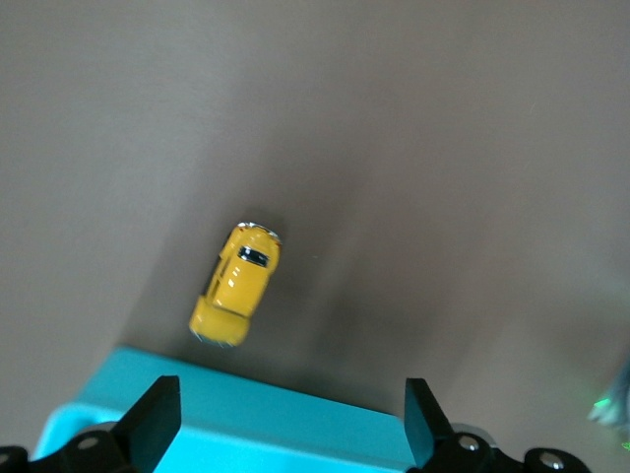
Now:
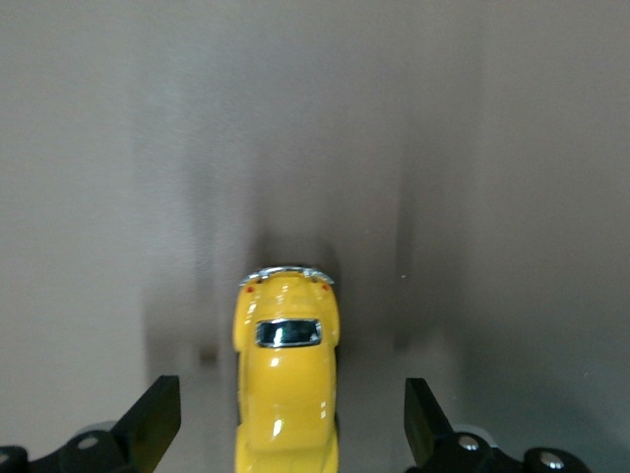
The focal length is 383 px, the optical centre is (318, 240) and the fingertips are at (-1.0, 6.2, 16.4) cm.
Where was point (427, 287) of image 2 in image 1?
[324, 266]
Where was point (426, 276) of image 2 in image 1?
[325, 260]
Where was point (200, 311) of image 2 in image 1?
[211, 225]
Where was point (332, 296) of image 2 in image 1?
[278, 250]
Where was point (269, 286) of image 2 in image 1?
[250, 231]
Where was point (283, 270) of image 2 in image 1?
[260, 227]
